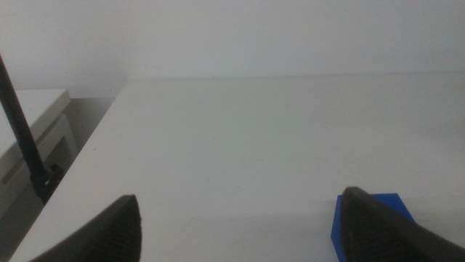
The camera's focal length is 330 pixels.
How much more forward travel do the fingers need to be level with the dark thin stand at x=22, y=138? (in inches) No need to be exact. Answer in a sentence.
In the pointing direction, the distance still to close between the jaws and the dark thin stand at x=22, y=138 is 11 inches.

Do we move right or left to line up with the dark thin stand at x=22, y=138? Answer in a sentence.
Measured against the claw, the dark thin stand at x=22, y=138 lies left.

